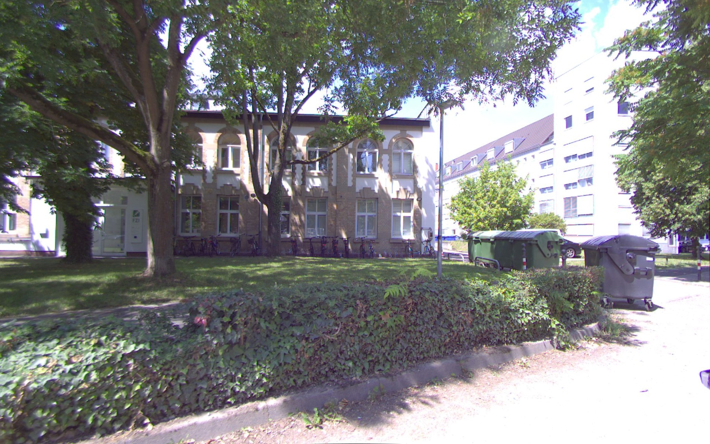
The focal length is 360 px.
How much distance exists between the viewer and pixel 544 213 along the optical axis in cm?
3996

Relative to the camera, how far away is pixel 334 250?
18.8 meters

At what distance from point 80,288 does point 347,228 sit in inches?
594

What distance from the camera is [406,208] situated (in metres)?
22.1

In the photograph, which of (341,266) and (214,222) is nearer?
(341,266)

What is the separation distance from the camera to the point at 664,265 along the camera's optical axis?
15153mm

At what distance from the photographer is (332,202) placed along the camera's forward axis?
21.0m

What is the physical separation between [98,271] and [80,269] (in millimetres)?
927

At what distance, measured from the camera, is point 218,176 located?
2057 centimetres

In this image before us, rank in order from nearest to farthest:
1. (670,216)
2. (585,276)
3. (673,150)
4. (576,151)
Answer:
(585,276)
(673,150)
(670,216)
(576,151)

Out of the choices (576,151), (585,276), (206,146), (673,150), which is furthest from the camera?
(576,151)

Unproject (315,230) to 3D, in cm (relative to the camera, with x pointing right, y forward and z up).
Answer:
(-246, 2141, -32)

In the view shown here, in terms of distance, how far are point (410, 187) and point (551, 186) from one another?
31.8m

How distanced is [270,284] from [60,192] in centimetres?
749

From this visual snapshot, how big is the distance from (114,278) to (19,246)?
51.8 ft

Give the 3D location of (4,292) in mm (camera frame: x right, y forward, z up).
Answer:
(-6218, 6404, -1147)

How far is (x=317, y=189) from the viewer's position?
821 inches

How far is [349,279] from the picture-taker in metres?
8.70

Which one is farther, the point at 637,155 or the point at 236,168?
the point at 236,168

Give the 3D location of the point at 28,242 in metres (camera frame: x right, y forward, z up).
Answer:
(-16.14, 17.84, -0.83)

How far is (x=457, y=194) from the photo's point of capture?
38794 mm

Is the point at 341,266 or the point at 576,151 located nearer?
the point at 341,266

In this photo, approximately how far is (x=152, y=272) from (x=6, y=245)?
16.4m
